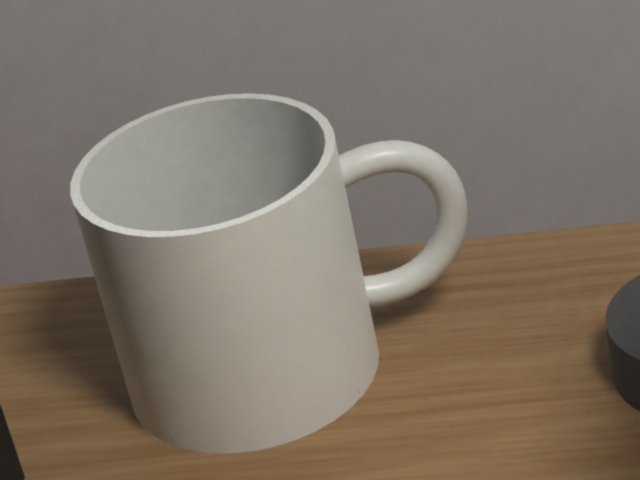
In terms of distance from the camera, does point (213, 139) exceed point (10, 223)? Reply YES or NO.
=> NO
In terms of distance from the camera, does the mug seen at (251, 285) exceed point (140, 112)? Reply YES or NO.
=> NO
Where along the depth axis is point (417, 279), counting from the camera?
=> 630 mm
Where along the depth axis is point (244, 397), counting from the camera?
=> 598 mm
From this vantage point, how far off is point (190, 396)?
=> 601 mm
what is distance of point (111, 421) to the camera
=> 635 mm
